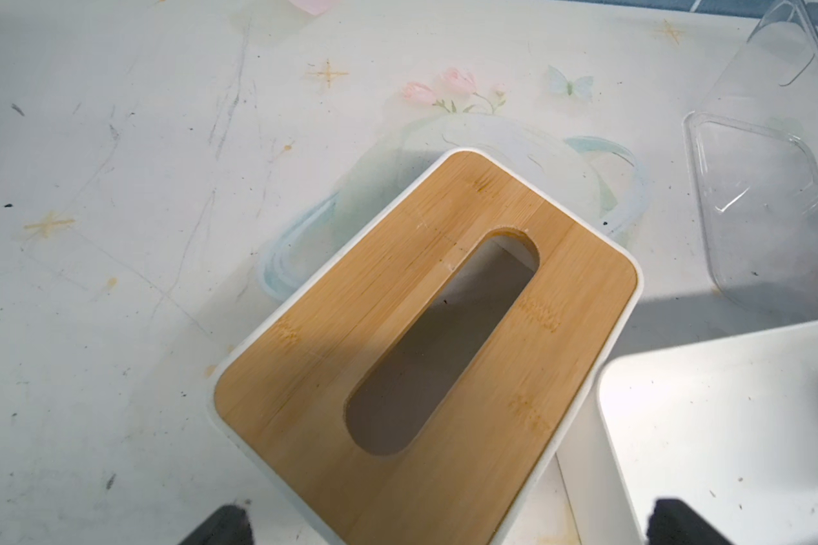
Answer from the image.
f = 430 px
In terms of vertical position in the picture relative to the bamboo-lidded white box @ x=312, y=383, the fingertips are further down.
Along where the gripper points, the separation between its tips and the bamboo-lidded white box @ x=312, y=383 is 7 cm.
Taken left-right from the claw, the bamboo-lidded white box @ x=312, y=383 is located 5 cm to the left.
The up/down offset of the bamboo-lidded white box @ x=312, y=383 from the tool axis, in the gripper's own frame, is 3 cm down.
